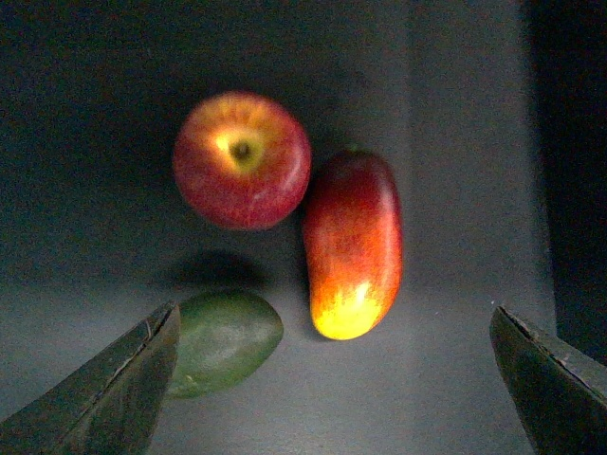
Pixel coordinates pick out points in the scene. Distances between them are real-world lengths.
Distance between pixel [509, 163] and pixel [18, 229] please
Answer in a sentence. It's about 12.1 in.
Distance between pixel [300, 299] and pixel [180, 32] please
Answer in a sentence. It's about 6.7 in.
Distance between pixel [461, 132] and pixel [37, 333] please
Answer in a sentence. It's about 11.2 in.
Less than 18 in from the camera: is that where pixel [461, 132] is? Yes
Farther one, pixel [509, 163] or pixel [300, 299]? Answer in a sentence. I'd go with pixel [509, 163].
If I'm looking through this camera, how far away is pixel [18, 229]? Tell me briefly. Maybe 8.1 in.
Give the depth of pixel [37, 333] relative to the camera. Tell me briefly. Estimated at 8.1 in.
